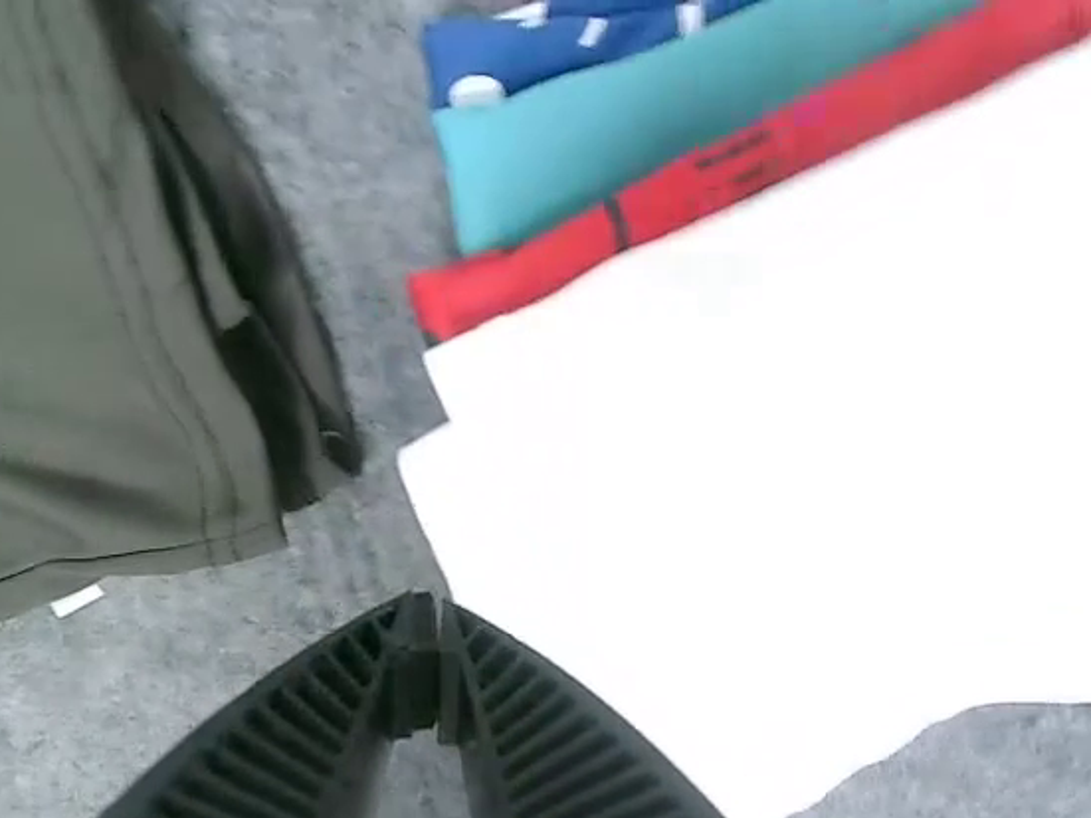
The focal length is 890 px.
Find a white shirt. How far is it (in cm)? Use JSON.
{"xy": [775, 496], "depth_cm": 18.8}
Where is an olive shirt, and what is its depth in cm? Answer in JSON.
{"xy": [24, 296], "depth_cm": 23.3}
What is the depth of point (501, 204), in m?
0.203
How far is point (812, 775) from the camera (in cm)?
20.2
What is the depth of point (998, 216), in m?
0.179
